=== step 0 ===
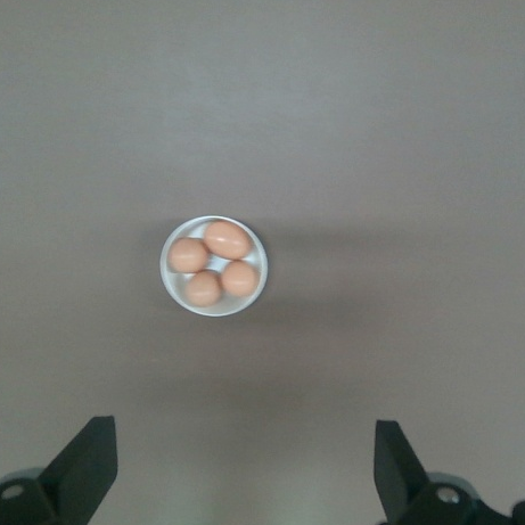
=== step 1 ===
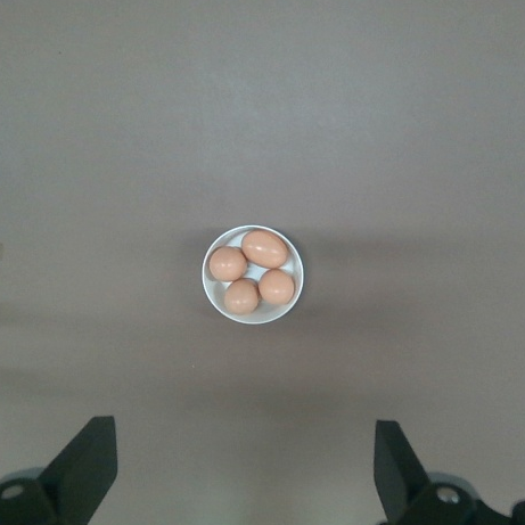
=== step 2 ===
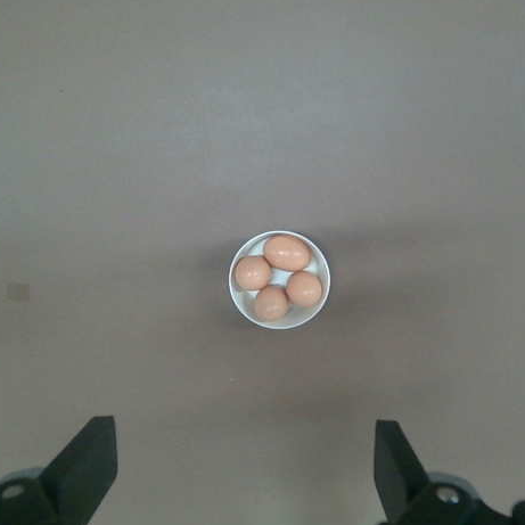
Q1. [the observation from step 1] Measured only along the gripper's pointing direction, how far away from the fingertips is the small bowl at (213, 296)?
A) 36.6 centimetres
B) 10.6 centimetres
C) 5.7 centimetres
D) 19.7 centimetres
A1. A

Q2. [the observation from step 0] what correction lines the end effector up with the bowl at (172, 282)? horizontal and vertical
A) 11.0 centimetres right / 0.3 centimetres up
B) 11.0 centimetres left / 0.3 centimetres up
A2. B

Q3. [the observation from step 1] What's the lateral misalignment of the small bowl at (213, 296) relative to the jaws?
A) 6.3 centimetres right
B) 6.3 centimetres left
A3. B

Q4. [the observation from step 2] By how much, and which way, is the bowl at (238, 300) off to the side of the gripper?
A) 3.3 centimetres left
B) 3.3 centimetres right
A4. A

